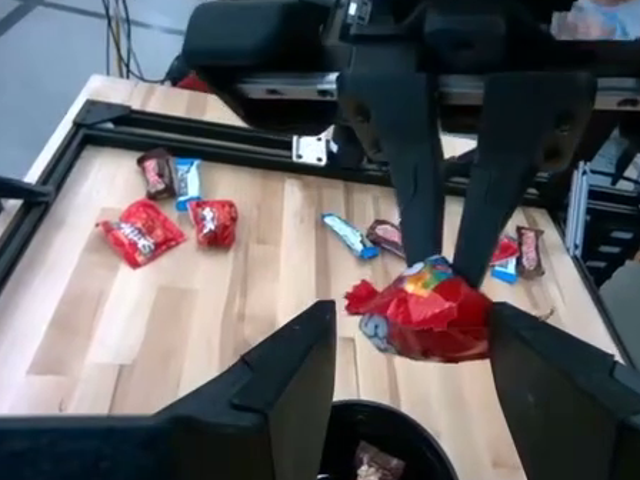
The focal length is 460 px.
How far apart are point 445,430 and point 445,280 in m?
0.398

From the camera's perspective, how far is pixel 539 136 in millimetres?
123

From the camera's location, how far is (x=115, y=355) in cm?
46.7

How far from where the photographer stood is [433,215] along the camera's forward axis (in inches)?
5.33

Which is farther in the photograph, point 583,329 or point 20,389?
point 583,329

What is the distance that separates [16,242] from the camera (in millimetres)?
520

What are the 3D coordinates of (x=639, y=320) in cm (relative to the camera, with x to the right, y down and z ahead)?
(135.9, 34.5, 182.2)

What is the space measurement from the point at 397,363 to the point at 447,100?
0.406 metres

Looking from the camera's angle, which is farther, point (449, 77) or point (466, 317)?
point (449, 77)

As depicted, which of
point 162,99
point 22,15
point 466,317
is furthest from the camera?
point 22,15

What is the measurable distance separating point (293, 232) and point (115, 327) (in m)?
0.239

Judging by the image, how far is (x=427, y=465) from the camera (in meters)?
0.343

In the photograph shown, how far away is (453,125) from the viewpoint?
6.55 inches

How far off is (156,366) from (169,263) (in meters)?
0.130

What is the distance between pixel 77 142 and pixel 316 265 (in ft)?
1.177

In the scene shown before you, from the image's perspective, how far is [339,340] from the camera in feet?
1.703

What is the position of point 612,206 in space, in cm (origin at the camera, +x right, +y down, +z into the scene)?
(52.5, -6.1, 77.7)

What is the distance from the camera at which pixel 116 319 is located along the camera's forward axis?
1.622ft

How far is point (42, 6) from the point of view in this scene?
8.669 feet

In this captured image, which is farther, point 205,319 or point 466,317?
point 205,319

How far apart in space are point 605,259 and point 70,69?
2.372 m

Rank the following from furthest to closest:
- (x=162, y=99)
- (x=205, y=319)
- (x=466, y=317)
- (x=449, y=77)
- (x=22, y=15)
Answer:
(x=22, y=15) → (x=162, y=99) → (x=205, y=319) → (x=449, y=77) → (x=466, y=317)

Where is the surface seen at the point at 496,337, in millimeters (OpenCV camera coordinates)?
(38, 21, 95)
